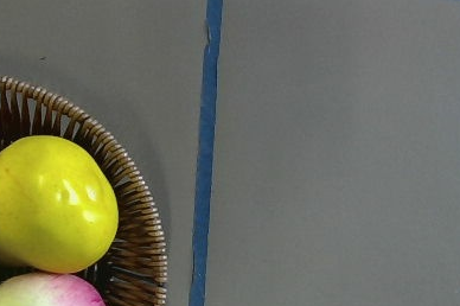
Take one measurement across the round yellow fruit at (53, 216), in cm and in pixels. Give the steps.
Actual size ≈ 7.2 cm
Edge pixels: (49, 271), (59, 138)
Size in pixels = √((59 − 49)² + (271 − 138)²) = 133 px
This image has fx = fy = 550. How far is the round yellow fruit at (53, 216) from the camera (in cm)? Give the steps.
Depth = focal length × actual size ÷ size in pixels = 550 × 7.2 ÷ 133 = 29.8 cm
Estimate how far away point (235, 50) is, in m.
0.359
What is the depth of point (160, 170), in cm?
35.9
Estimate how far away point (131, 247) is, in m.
0.332
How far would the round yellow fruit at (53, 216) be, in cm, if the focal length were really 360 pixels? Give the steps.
Depth = focal length × actual size ÷ size in pixels = 360 × 7.2 ÷ 133 = 19.5 cm
